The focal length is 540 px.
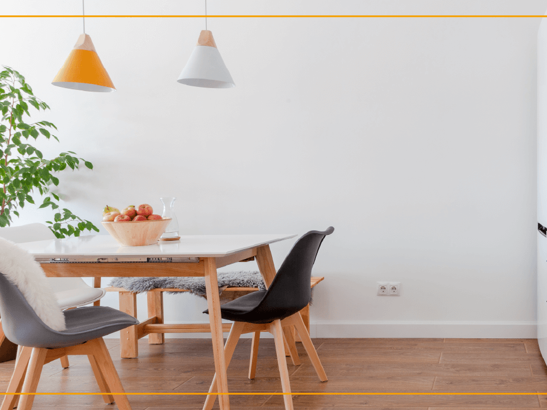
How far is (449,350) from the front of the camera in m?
2.93

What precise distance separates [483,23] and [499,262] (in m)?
1.38

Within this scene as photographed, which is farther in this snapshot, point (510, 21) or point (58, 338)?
point (510, 21)

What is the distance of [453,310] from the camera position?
10.6ft

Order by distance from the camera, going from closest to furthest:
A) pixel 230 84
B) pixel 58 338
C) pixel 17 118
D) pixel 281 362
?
pixel 58 338, pixel 281 362, pixel 230 84, pixel 17 118

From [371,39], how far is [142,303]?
217 centimetres

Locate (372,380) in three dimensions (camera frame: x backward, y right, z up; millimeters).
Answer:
(-2464, 447, -791)

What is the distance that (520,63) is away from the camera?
312cm

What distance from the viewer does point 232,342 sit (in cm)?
212

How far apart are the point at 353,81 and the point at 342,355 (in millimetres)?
1582

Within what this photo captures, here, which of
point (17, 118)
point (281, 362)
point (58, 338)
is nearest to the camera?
point (58, 338)

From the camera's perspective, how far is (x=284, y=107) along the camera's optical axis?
332 centimetres

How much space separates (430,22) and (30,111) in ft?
8.38

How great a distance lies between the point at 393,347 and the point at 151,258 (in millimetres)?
1709

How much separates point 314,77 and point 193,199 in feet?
3.47

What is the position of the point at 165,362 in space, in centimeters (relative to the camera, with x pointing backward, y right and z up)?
(-281, -56, -82)

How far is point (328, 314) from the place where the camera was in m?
3.30

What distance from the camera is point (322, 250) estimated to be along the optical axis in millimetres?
3301

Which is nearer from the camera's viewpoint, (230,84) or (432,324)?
(230,84)

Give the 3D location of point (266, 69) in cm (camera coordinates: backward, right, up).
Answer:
(-332, -4, 83)

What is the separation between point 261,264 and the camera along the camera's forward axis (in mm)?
2486

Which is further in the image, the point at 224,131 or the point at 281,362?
the point at 224,131

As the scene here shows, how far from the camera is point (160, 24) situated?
11.2 ft
